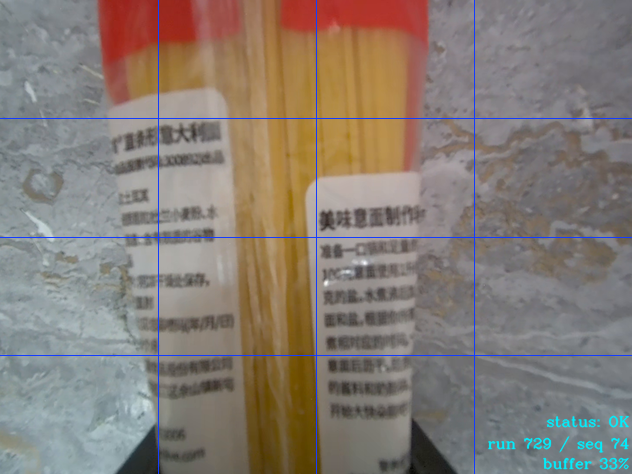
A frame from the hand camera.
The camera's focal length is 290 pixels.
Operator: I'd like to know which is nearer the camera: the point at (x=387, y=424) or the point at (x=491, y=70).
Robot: The point at (x=387, y=424) is in front.
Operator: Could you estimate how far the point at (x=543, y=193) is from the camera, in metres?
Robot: Maybe 0.102 m.
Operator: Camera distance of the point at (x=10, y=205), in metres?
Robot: 0.087 m, roughly.
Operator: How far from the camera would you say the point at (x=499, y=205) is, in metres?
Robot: About 0.101 m from the camera.
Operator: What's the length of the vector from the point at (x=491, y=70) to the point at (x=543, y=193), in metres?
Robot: About 0.039 m apart.
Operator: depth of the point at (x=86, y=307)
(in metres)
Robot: 0.091 m, roughly.
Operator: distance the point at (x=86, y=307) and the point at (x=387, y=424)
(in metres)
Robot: That's roughly 0.100 m.
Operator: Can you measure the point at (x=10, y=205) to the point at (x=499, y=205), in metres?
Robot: Estimated: 0.164 m.
